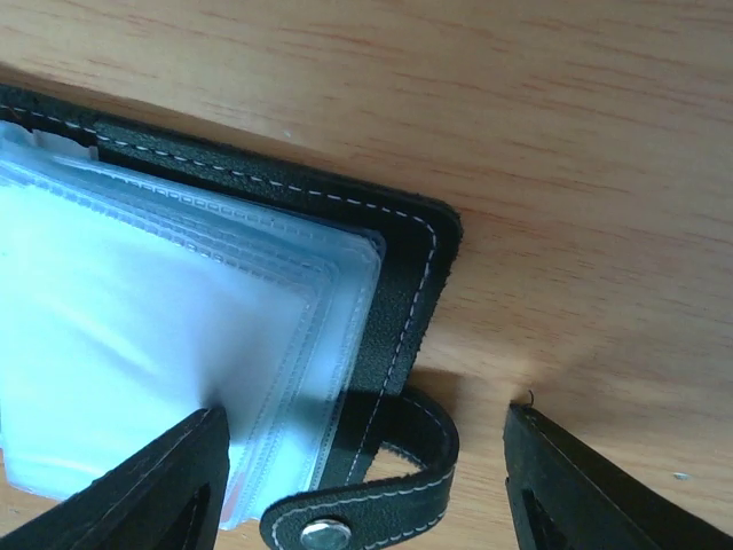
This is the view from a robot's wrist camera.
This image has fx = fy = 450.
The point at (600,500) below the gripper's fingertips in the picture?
yes
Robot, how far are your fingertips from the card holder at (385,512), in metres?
0.016 metres
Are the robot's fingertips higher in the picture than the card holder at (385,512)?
yes
